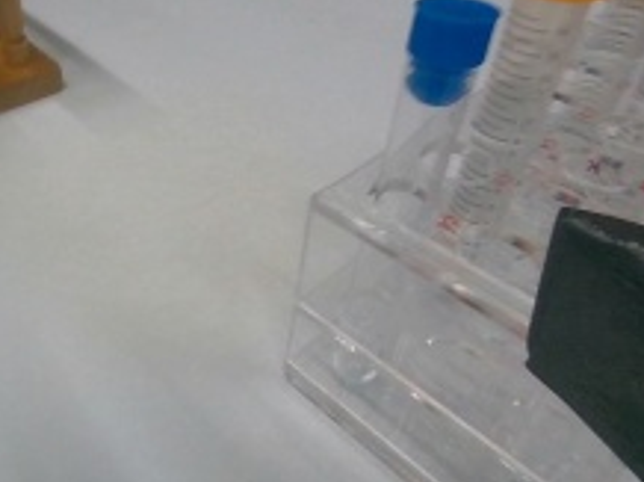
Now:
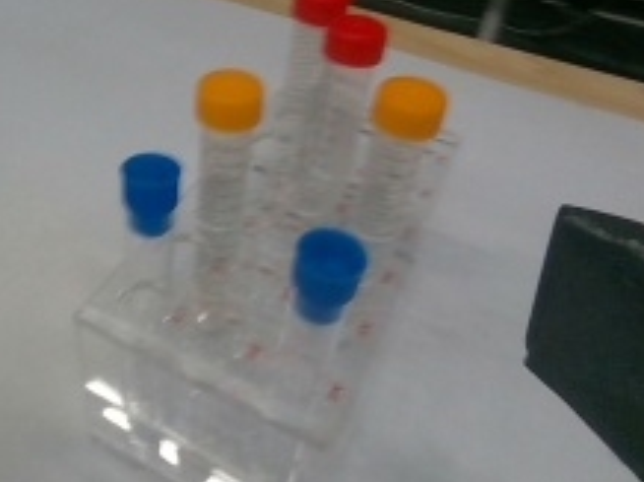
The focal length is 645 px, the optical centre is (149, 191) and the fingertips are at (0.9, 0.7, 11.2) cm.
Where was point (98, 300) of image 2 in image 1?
[345, 186]
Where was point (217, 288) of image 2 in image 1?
[492, 206]
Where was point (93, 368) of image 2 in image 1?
[316, 276]
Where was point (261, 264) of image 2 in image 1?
[557, 189]
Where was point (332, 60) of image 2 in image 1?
out of view
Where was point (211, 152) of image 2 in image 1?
[515, 44]
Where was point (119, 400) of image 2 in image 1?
[341, 322]
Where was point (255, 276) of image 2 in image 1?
[550, 201]
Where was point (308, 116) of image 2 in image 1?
[637, 45]
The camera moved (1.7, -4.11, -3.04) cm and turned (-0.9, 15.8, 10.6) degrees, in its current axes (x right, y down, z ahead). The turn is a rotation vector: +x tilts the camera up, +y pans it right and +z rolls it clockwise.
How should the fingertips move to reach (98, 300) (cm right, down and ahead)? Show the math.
In image 1: (345, 186)
Lens distortion: small
Without the rotation = (345, 186) rotated by (0.9, -15.8, -10.6) degrees = (157, 158)
Shift in y = 158 - 300 = -142 px
Pixels from centre = 158 - 191 = -33 px
Depth = (focal length * move down - pixels from centre * move ahead) / shift = (645 * (-4.11) - (-33) * (-3.04)) / (-142) = (-2650.95 - 100.32) / (-142) = -2751.27 / (-142) = 19.4 cm
Right of the camera = (x - centre x) * depth / focal length = (98 - 149) * 19.4 / 645 = -1.5 cm
Down from the camera = (y - centre y) * depth / focal length = (300 - 191) * 19.4 / 645 = 3.3 cm
From the fingertips = (right, down, depth) - fingertips = (-1.5, 3.3, 19.4) - (0.9, 0.7, 11.2) = (-2.4, 2.6, 8.2) cm
Would the fingertips close on that exact spot? no
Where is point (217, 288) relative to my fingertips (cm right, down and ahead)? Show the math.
In image 1: (492, 206)
Lens distortion: small
Without the rotation = (492, 206) rotated by (0.9, -15.8, -10.6) degrees = (286, 153)
Shift in y = 153 - 288 = -135 px
Pixels from centre = 153 - 191 = -38 px
Depth = (focal length * move down - pixels from centre * move ahead) / shift = (645 * (-4.11) - (-38) * (-3.04)) / (-135) = (-2650.95 - 115.52) / (-135) = -2766.47 / (-135) = 20.5 cm
Right of the camera = (x - centre x) * depth / focal length = (217 - 149) * 20.5 / 645 = 2.2 cm
Down from the camera = (y - centre y) * depth / focal length = (288 - 191) * 20.5 / 645 = 3.1 cm
From the fingertips = (right, down, depth) - fingertips = (2.2, 3.1, 20.5) - (0.9, 0.7, 11.2) = (1.3, 2.4, 9.3) cm
Would the fingertips close on that exact spot? no
